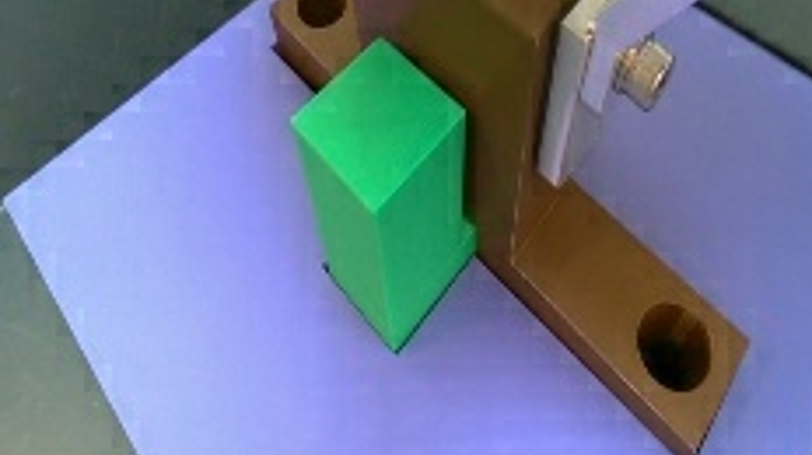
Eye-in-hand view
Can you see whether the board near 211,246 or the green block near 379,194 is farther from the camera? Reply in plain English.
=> Of the pair the board near 211,246 and the green block near 379,194, the one farther out is the board.
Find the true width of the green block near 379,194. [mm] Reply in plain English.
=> The green block near 379,194 has a width of 61 millimetres.
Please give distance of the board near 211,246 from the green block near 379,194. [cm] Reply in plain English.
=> Between the board near 211,246 and the green block near 379,194, the distance is 8.3 centimetres.
